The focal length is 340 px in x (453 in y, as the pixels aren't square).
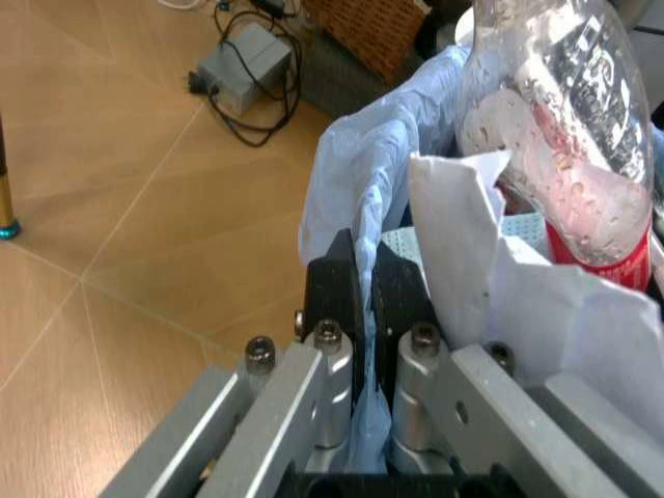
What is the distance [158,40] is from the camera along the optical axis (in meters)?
0.83

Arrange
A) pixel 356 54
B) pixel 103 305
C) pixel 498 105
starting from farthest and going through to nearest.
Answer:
pixel 356 54
pixel 103 305
pixel 498 105

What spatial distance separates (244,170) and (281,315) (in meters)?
0.27

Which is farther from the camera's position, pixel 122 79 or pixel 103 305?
pixel 122 79

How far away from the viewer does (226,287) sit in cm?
59.8

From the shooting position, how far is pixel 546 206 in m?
0.10

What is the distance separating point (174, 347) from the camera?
1.711 ft

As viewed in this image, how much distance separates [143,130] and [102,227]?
201mm

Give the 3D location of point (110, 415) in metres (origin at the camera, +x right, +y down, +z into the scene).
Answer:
(-0.299, 0.171, 0.451)

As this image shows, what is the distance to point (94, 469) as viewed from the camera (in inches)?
16.40

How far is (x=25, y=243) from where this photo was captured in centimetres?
51.4

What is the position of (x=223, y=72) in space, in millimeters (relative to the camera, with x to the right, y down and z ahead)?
(-252, -313, 790)

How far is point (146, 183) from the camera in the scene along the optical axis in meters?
0.64

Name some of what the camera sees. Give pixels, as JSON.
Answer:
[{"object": "red-capped bottle", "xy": [564, 115]}]

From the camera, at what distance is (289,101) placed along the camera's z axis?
899 mm

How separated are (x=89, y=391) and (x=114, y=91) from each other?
49.0cm

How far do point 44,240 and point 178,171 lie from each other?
237 millimetres
